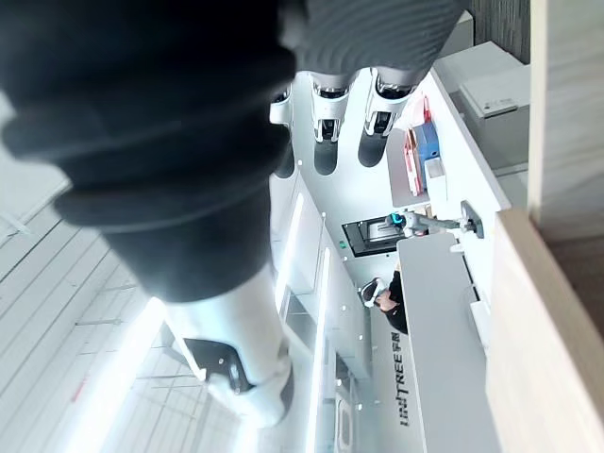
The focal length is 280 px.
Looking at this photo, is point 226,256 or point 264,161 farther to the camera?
point 226,256

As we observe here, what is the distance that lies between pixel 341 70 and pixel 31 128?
84 millimetres

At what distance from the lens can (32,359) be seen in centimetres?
202.2

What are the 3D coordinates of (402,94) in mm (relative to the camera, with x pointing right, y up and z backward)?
(45, 59, -117)

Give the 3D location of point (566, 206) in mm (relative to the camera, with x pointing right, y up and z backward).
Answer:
(205, 24, -211)

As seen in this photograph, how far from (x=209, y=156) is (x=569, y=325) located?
0.265m

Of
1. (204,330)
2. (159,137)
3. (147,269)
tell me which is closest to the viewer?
(159,137)

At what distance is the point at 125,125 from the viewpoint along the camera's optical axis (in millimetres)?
67

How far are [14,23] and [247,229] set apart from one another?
67 millimetres

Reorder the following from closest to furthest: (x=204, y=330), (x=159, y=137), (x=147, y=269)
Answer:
(x=159, y=137), (x=147, y=269), (x=204, y=330)

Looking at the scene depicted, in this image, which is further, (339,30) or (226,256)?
(226,256)

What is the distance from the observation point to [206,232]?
0.079 metres

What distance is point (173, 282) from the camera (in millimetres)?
96

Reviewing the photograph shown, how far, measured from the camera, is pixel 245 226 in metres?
0.088

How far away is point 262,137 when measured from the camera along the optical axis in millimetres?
69

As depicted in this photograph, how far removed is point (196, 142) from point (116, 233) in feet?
0.108

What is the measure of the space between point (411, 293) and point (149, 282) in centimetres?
142.2

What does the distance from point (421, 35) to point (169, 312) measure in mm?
163

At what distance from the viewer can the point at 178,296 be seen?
0.335 ft

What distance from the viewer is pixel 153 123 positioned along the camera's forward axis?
6.9cm

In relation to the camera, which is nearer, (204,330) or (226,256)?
(226,256)

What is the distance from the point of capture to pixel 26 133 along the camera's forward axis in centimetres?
5.4

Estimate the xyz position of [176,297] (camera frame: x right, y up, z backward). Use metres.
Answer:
(-0.042, -0.022, -0.102)
